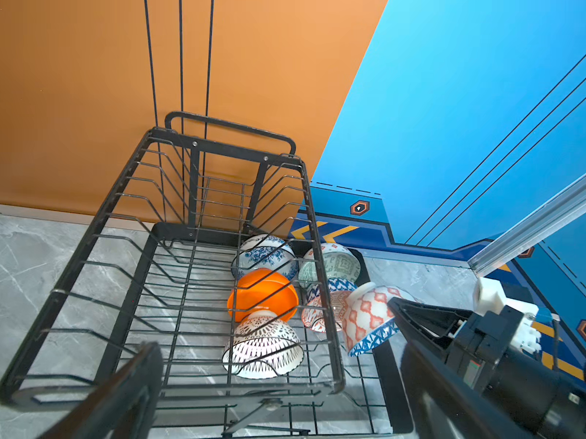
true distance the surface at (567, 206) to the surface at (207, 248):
80.2 centimeters
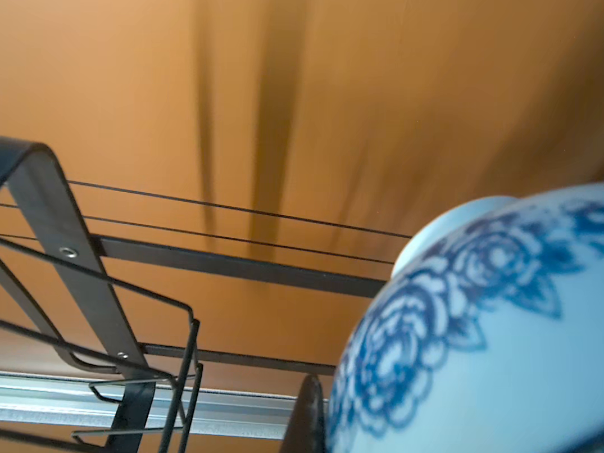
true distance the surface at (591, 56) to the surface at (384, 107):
9.8 centimeters
